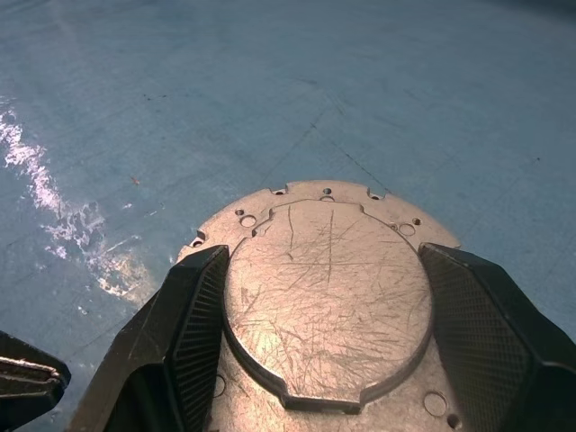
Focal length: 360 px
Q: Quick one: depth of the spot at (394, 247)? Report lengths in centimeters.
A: approximately 10.3 cm
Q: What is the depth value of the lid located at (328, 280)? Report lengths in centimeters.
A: approximately 9.5 cm
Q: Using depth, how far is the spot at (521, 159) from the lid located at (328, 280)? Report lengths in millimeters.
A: approximately 164 mm
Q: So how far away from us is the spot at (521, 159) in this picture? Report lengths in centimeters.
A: approximately 19.6 cm
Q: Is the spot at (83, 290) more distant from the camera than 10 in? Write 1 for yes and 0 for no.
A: 0
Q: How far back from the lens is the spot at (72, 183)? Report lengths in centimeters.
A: approximately 18.8 cm
